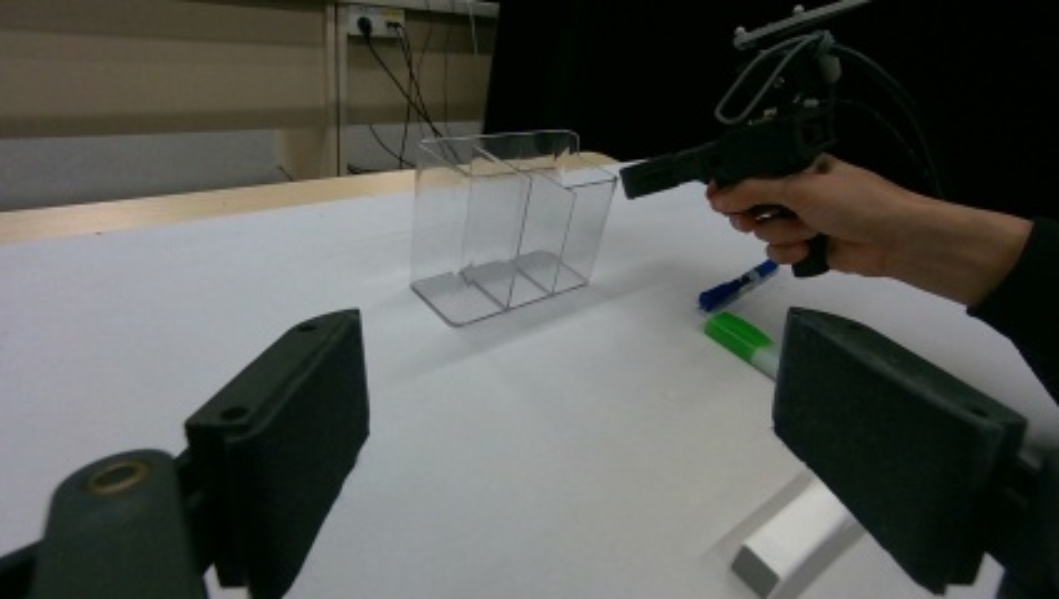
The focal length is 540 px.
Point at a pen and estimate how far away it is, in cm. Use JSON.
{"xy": [718, 295], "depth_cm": 41.4}
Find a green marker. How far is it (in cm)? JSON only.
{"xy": [725, 328], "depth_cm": 37.2}
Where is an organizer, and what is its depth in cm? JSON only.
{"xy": [513, 193], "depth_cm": 31.0}
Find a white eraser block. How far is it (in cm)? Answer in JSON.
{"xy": [810, 530], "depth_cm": 22.8}
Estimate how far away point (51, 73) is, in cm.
121.3
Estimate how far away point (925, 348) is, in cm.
42.0
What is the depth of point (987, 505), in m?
0.065
